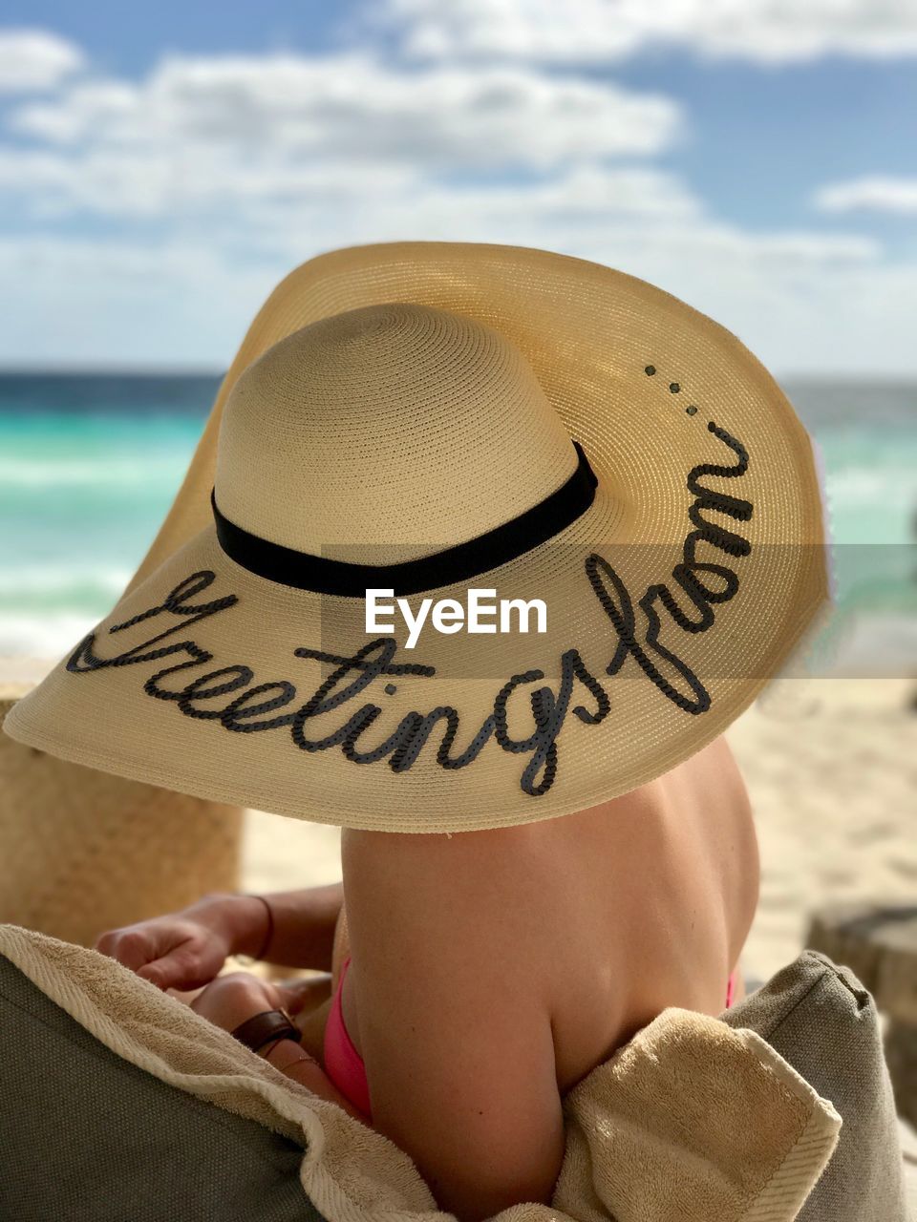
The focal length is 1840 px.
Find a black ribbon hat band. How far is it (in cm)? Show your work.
Pixel: (413, 570)
Edges: (236, 562), (588, 507)
Apparent size = sqrt((588 - 236)^2 + (562 - 507)^2) = 356 px
Actual size: about 19.2 cm
Depth = focal length * actual size / apparent size = 1840 * 19.2 / 356 = 99.2 cm
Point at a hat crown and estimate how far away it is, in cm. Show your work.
Pixel: (387, 436)
Edges: (218, 453), (558, 417)
Apparent size = sqrt((558 - 218)^2 + (453 - 417)^2) = 342 px
Actual size: about 18.3 cm
Depth = focal length * actual size / apparent size = 1840 * 18.3 / 342 = 98.5 cm
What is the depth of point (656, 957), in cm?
102.6
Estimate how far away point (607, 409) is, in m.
1.145
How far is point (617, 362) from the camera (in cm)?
114.4
